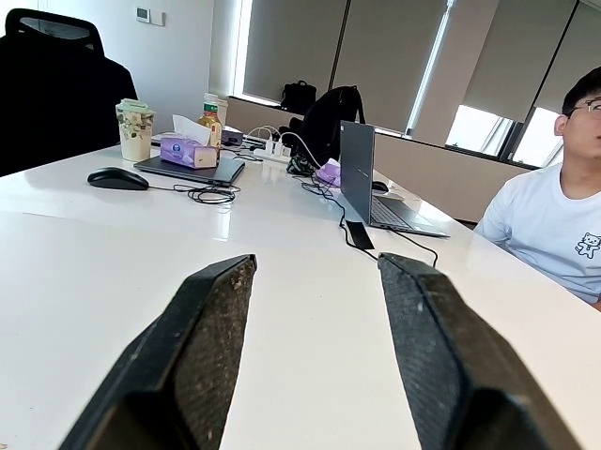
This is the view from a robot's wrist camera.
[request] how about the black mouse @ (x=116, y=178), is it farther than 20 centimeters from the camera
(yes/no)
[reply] yes
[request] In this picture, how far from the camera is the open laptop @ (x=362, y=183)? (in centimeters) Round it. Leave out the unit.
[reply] 74
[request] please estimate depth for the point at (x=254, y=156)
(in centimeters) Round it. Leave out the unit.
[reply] 121
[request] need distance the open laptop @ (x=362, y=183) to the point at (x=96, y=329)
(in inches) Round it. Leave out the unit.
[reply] 25
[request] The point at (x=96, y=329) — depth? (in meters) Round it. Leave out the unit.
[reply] 0.26
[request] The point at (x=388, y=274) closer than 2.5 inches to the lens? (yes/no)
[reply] no
